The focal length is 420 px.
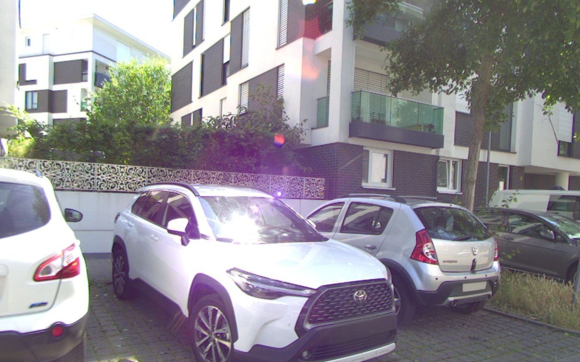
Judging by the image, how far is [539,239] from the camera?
332 inches

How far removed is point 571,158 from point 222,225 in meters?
20.6

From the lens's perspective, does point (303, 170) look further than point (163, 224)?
Yes

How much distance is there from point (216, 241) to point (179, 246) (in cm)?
52

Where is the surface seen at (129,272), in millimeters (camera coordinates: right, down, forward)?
(-2046, 1108, 5145)

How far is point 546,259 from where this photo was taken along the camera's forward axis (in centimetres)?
828

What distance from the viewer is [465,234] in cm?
531

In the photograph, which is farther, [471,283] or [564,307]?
[564,307]

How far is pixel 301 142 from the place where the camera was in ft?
47.3

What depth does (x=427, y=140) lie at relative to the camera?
1474 cm

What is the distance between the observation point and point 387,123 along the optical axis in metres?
13.6

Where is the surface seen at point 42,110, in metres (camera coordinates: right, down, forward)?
(-25.81, -7.05, 42.65)

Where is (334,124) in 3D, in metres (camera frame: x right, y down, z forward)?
(1.32, -1.62, 13.04)

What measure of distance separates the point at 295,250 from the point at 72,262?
185cm

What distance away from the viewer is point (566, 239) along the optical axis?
26.8ft

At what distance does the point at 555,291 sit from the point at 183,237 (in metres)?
6.21

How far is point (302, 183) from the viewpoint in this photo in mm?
14369

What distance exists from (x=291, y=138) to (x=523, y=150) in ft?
34.5

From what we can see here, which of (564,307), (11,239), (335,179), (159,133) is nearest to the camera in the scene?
(11,239)

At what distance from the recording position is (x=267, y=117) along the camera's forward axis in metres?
14.5

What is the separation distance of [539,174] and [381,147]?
12085 millimetres

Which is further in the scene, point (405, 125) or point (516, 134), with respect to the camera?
point (516, 134)

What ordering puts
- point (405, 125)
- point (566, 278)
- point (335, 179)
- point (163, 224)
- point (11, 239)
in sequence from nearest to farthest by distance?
point (11, 239) → point (163, 224) → point (566, 278) → point (335, 179) → point (405, 125)
